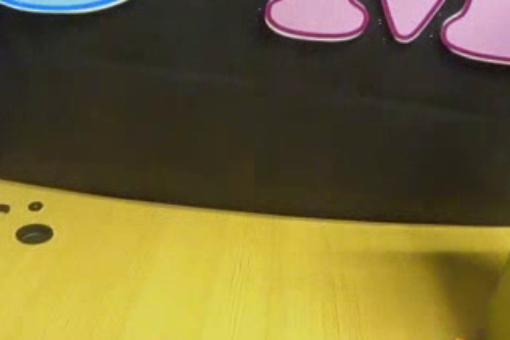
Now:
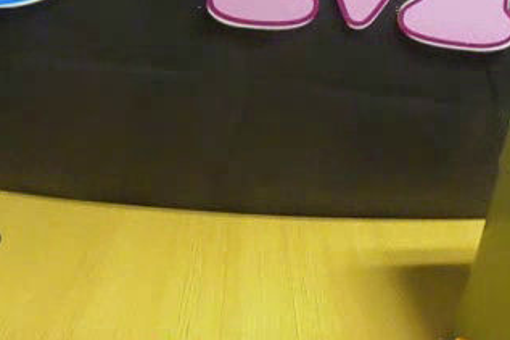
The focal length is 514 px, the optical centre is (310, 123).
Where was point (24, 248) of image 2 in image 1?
[74, 244]
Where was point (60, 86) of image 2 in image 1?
[119, 89]
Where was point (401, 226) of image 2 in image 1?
[438, 231]
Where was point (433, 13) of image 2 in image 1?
[474, 29]
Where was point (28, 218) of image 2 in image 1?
[79, 214]
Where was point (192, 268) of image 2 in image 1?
[237, 265]
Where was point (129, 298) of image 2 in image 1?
[177, 292]
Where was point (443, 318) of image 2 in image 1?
[474, 321]
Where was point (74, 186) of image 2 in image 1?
[126, 185]
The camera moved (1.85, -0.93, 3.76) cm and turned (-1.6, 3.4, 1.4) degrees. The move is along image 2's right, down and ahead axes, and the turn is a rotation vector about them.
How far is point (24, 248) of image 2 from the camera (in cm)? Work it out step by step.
Same point in image 1: (74, 244)
Lens distortion: too large to triangulate
Estimated depth ≈ 57.4 cm
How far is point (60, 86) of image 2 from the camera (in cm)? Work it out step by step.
Same point in image 1: (119, 89)
Lens distortion: too large to triangulate
Estimated depth ≈ 54.4 cm
